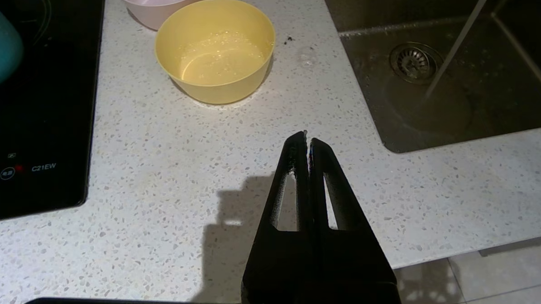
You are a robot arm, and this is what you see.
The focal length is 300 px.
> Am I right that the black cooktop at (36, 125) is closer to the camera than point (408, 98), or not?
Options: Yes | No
Yes
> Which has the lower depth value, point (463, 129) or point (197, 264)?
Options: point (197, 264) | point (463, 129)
point (197, 264)
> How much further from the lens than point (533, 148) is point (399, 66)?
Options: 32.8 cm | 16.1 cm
32.8 cm
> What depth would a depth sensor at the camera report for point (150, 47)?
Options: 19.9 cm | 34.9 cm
34.9 cm
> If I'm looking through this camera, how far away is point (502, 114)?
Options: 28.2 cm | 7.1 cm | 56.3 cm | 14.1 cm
56.3 cm
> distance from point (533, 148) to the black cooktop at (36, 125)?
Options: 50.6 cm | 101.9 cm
50.6 cm
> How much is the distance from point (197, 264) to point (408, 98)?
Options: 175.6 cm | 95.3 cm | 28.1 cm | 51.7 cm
51.7 cm
